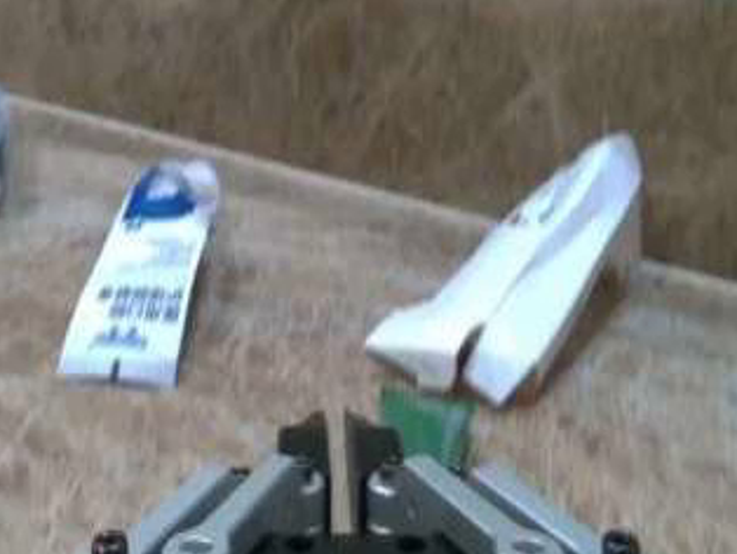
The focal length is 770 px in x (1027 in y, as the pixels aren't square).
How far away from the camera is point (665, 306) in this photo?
1.359 ft

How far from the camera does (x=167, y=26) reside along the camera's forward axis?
519 mm

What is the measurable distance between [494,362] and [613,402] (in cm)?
5.7

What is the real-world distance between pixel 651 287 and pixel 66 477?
310 mm

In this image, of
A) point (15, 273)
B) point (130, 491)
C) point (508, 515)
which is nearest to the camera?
point (508, 515)

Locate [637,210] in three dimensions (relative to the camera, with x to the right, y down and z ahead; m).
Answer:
(0.139, -0.027, 0.410)

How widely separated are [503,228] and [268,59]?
198 millimetres

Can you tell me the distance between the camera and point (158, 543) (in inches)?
5.04

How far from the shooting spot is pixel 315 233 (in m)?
0.442

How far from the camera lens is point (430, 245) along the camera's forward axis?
0.446 metres

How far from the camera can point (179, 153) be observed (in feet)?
1.703

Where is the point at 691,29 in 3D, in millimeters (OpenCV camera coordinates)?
(169, -98, 412)

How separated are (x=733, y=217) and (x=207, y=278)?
283 millimetres

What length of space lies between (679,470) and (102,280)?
24.7cm

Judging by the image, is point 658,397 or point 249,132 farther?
point 249,132

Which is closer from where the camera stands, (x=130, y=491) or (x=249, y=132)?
(x=130, y=491)

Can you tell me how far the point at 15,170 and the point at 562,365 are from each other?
346 millimetres

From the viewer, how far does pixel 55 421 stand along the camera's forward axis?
285 mm

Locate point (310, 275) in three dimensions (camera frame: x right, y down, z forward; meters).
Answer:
(-0.031, -0.001, 0.400)

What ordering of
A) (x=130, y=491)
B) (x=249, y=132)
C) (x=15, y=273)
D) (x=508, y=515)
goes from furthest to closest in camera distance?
1. (x=249, y=132)
2. (x=15, y=273)
3. (x=130, y=491)
4. (x=508, y=515)

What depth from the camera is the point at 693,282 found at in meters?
0.437

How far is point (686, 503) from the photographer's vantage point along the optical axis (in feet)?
0.961
